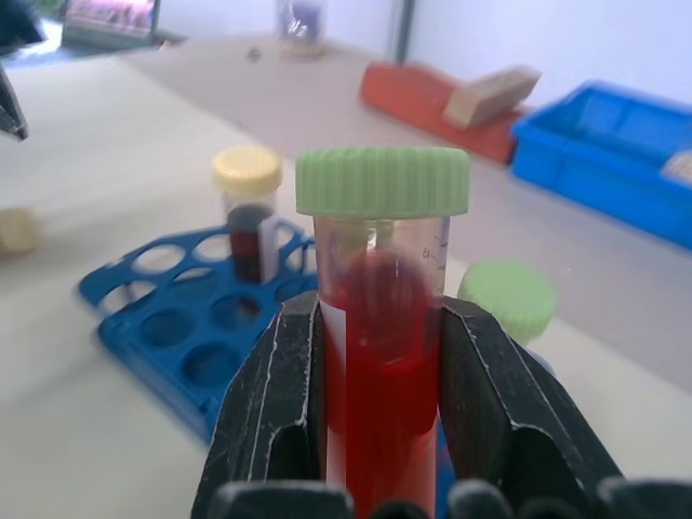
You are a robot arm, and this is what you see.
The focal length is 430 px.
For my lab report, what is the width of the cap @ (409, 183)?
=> 12 millimetres
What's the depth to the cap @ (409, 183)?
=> 70 millimetres
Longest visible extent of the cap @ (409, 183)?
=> 31 millimetres
